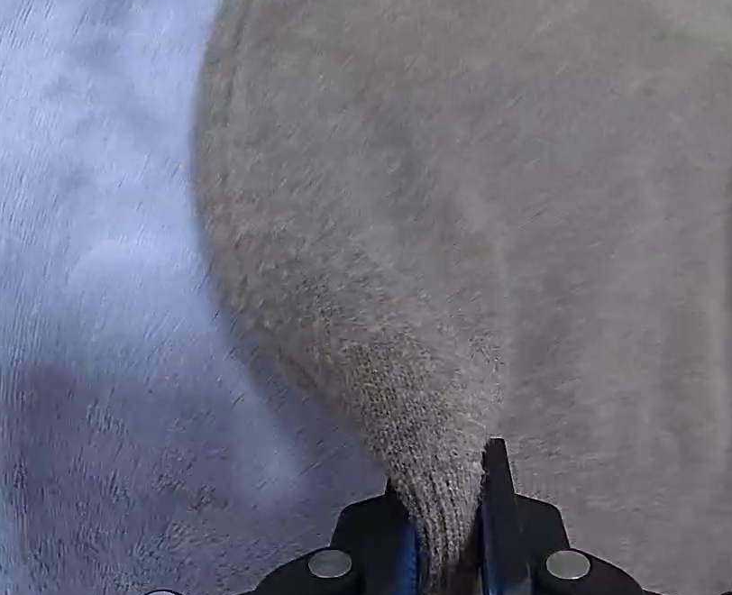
Could you estimate how far the grey-brown knit sweater at column 537, row 149 is from the camera?
Approx. 5.8 inches.
From the camera's point of view, how much farther is the spot at pixel column 638, row 341 than the spot at pixel column 29, row 538?
Approx. 1.8 inches.
So how far away from us is the spot at pixel column 559, row 165 in this picture?
Approx. 5.9 inches.
How far does the spot at pixel column 68, row 114 lie from the point of view of this shot?
Approx. 4.5 inches.
